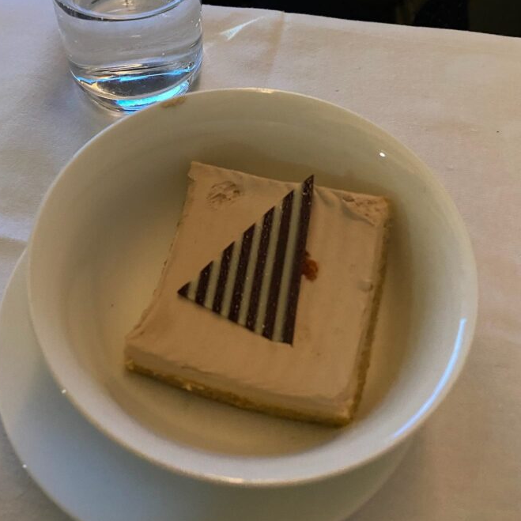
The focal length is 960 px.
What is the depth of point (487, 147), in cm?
37.0
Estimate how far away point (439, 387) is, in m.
0.255
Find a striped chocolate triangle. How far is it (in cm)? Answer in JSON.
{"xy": [260, 270], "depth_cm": 30.8}
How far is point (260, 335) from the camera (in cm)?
29.4
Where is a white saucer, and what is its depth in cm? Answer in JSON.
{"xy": [142, 484], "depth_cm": 27.5}
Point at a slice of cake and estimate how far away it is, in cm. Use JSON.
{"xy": [269, 296], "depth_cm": 30.0}
